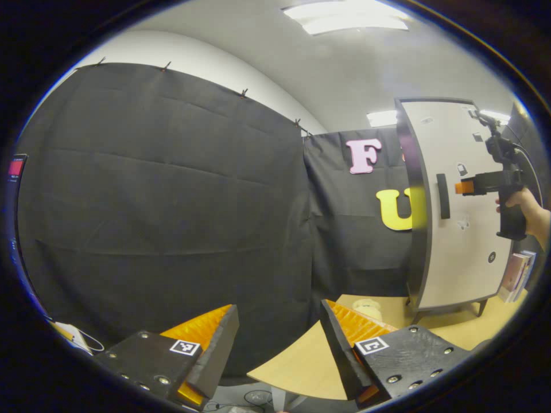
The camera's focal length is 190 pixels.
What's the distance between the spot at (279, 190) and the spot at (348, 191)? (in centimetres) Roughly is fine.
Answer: Approximately 52 centimetres
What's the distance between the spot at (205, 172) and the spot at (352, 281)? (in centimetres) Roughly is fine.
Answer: Approximately 116 centimetres
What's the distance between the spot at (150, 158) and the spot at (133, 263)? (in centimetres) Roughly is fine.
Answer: Approximately 45 centimetres
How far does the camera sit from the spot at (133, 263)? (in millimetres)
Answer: Approximately 469 millimetres
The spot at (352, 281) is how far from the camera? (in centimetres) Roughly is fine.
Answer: Approximately 107 centimetres
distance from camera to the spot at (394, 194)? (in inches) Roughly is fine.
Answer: Approximately 43 inches
